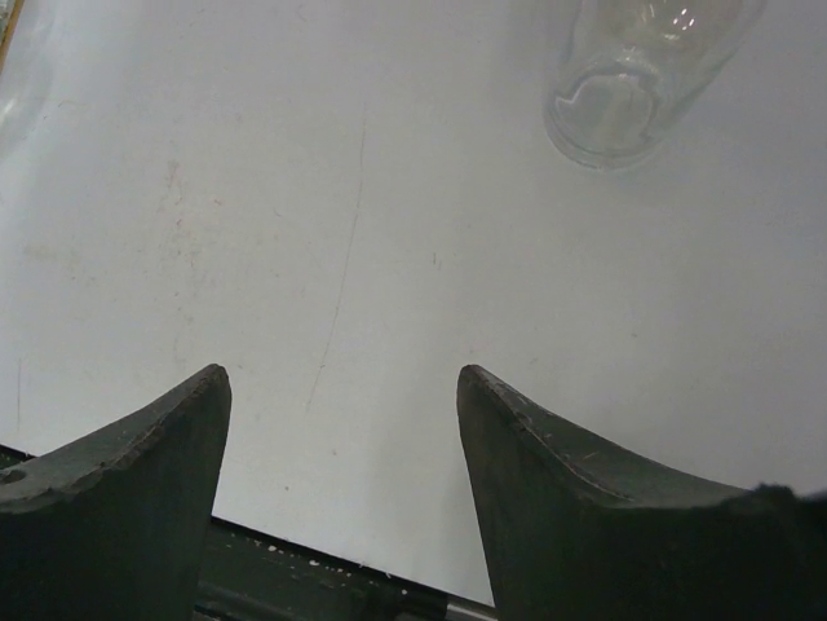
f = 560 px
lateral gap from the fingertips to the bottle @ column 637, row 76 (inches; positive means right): +9.0
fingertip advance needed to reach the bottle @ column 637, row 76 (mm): 328
